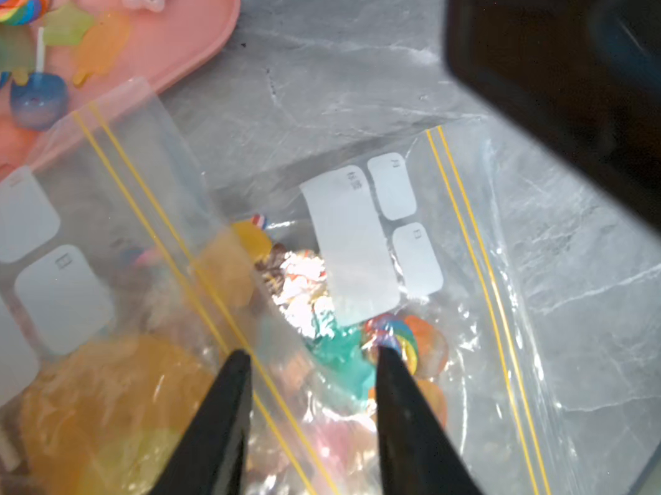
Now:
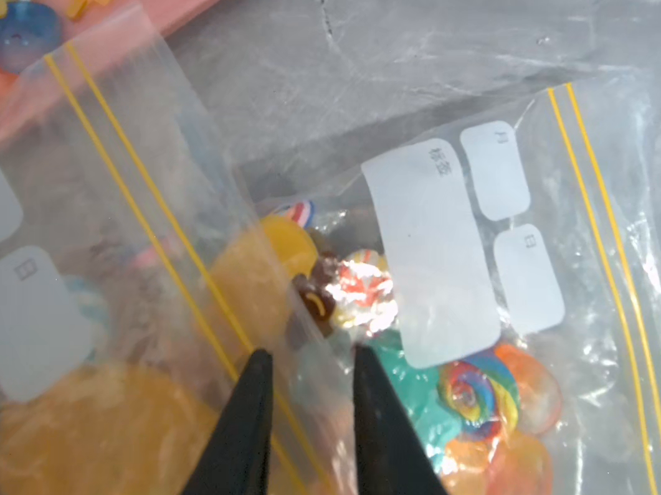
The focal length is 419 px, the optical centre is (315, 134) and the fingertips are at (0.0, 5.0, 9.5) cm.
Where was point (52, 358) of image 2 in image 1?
[83, 323]
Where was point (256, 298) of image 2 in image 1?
[230, 279]
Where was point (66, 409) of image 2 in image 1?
[93, 361]
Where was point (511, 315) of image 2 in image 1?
[407, 287]
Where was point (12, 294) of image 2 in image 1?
[54, 279]
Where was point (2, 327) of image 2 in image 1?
[46, 302]
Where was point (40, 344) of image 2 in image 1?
[74, 313]
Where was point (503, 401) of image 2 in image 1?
[405, 349]
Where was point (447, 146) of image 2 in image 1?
[359, 170]
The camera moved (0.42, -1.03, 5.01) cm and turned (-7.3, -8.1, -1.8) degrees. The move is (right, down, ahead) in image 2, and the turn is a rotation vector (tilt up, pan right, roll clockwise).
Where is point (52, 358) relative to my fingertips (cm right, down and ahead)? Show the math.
In image 1: (83, 323)
Lens distortion: small
Corrected for the turn = (83, 323) rotated by (7.3, 8.1, 1.8) degrees = (159, 247)
Parallax in y = 247 - 358 = -111 px
Pixels from centre = 247 - 134 = 113 px
Depth = (focal length * move down - pixels from centre * move ahead) / parallax = (419 * (-1.03) - 113 * 5.01) / (-111) = (-431.57 - 566.13) / (-111) = -997.7 / (-111) = 9.0 cm
Right of the camera ≈ -5.7 cm
Down from the camera ≈ 4.5 cm
Offset = (right, down, depth) - fingertips = (-5.7, 4.5, 9.0) - (0.0, 5.0, 9.5) = (-5.7, -0.5, -0.5) cm
Between the fingers? no
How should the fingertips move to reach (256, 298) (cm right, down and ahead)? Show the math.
In image 1: (230, 279)
Lens distortion: small
Corrected for the turn = (230, 279) rotated by (7.3, 8.1, 1.8) degrees = (289, 218)
Parallax in y = 218 - 298 = -80 px
Pixels from centre = 218 - 134 = 84 px
Depth = (focal length * move down - pixels from centre * move ahead) / parallax = (419 * (-1.03) - 84 * 5.01) / (-80) = (-431.57 - 420.84) / (-80) = -852.41 / (-80) = 10.7 cm
Right of the camera ≈ -1.5 cm
Down from the camera ≈ 3.9 cm
Offset = (right, down, depth) - fingertips = (-1.5, 3.9, 10.7) - (0.0, 5.0, 9.5) = (-1.5, -1.1, 1.2) cm
Between the fingers? no
